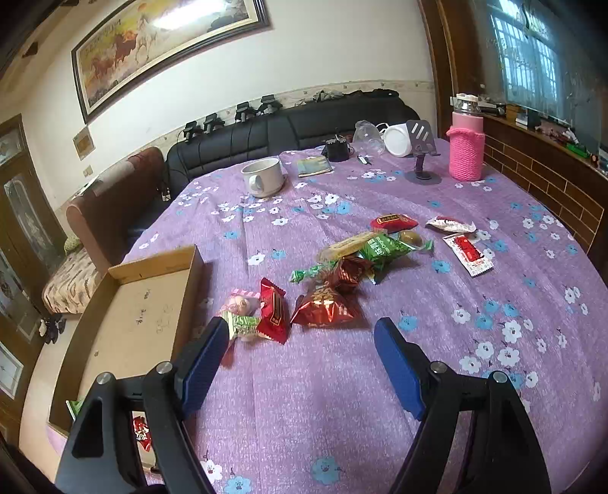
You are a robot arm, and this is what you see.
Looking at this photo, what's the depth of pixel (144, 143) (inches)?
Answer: ~58.8 inches
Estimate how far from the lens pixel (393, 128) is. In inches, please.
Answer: ~18.9 inches
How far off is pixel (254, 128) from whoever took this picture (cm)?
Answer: ~134.2 centimetres
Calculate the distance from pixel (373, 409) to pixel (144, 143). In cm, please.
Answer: ~222.0 centimetres
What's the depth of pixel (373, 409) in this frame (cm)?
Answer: ~14.7 centimetres
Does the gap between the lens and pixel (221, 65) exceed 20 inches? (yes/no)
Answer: Yes
